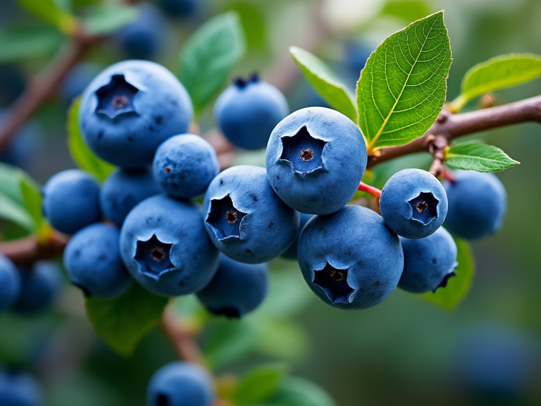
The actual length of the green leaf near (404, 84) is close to 2.1 centimetres.
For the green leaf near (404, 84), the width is 1.2 centimetres.
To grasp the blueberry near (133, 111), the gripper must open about 1.7 centimetres.
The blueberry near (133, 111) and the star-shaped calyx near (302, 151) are 3.0 centimetres apart.
